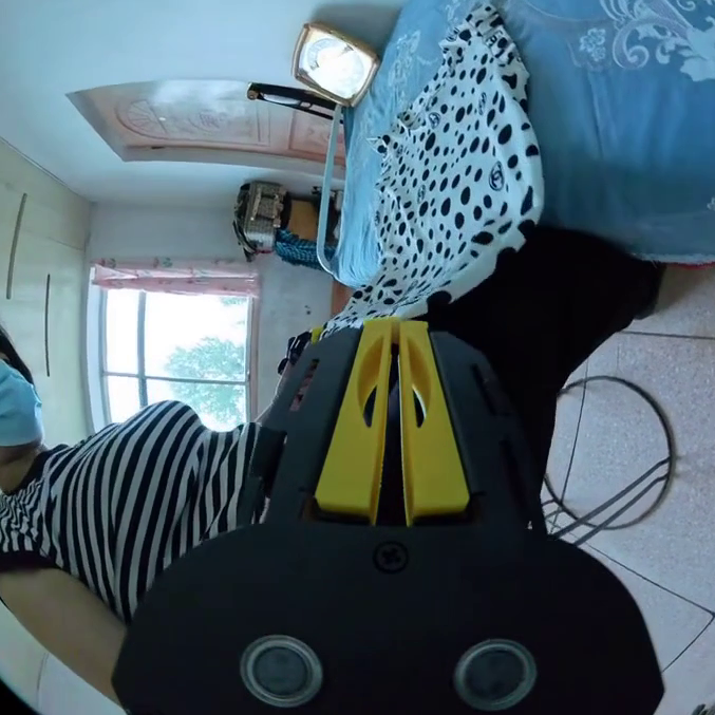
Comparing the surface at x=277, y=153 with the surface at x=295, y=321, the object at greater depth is the surface at x=295, y=321.
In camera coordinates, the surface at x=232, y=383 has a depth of fourteen feet.
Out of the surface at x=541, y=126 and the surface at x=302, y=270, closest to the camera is the surface at x=541, y=126.
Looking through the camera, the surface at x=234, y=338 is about thirteen feet away.
